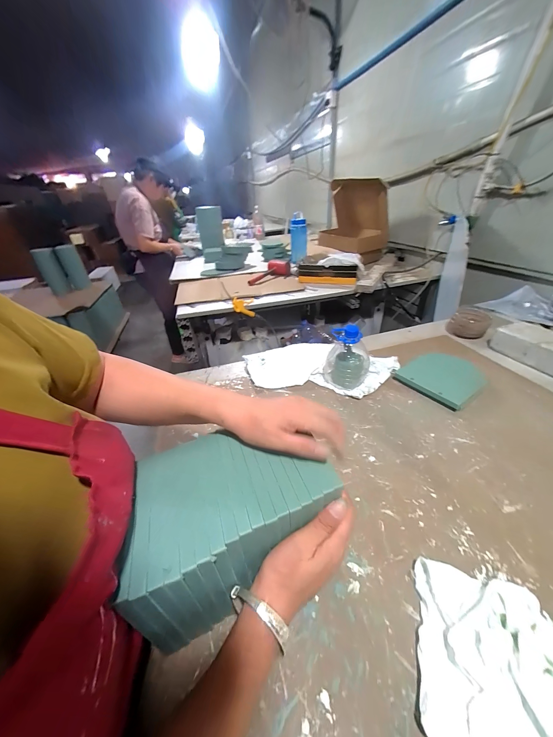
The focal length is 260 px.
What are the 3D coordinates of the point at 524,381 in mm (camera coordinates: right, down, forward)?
(577, 30, 602)

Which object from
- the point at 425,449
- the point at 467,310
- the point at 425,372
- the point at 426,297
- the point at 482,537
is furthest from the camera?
the point at 426,297

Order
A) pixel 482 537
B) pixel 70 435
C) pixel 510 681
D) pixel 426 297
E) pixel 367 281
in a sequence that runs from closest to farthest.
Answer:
pixel 70 435 → pixel 510 681 → pixel 482 537 → pixel 367 281 → pixel 426 297

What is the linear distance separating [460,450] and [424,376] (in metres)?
0.187

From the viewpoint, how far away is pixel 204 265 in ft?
6.534

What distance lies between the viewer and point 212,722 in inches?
7.08

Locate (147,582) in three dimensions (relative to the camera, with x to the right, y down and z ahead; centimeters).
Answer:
(-9.8, 16.2, 19.6)

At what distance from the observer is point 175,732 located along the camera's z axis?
0.598ft

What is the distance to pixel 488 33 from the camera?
96.4cm

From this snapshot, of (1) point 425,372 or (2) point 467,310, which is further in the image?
(2) point 467,310

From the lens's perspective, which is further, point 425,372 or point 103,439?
point 425,372

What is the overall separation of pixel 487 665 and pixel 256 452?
11.14 inches

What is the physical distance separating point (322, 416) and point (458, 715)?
0.275 metres

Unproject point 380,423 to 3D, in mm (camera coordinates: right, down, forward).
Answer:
(209, 112, 522)

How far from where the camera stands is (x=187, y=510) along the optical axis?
23.8 centimetres

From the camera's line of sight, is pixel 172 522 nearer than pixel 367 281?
Yes

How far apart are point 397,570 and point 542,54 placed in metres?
1.351

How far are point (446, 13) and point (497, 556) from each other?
5.372 feet

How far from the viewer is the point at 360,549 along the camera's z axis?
1.110 ft

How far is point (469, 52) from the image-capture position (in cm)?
105.3

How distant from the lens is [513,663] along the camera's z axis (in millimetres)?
227

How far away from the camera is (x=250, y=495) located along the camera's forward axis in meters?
0.254

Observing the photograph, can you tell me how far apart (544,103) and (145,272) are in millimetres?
2209
